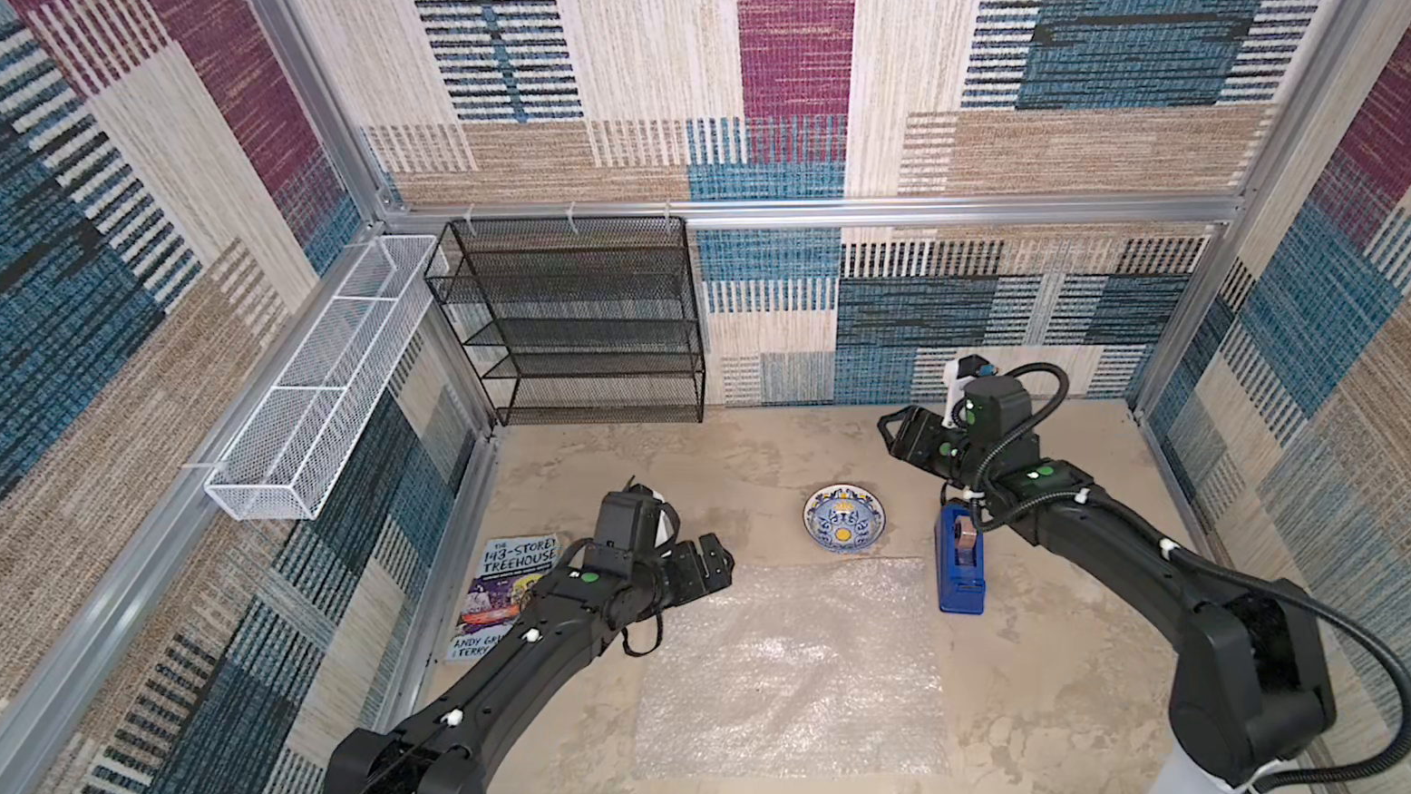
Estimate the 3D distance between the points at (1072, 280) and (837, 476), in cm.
48.3
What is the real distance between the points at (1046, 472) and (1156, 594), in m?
0.170
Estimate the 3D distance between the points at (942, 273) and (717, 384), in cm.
42.6
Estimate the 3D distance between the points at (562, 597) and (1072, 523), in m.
0.454
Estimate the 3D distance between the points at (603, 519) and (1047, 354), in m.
0.853
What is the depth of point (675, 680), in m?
0.911
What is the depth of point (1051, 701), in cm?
89.7
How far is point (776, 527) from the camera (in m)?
1.070
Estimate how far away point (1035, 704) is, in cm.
89.9
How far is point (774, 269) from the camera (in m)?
1.057
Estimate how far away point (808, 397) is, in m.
1.263
